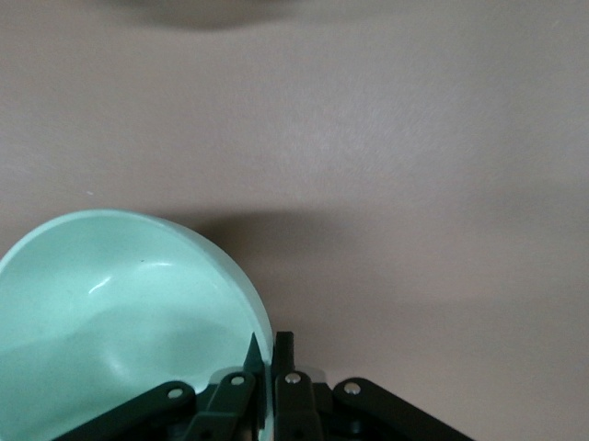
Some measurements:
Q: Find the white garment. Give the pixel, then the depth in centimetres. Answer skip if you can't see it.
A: skip
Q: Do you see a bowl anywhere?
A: Yes.
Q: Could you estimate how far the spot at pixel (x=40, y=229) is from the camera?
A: Approximately 14.3 centimeters.
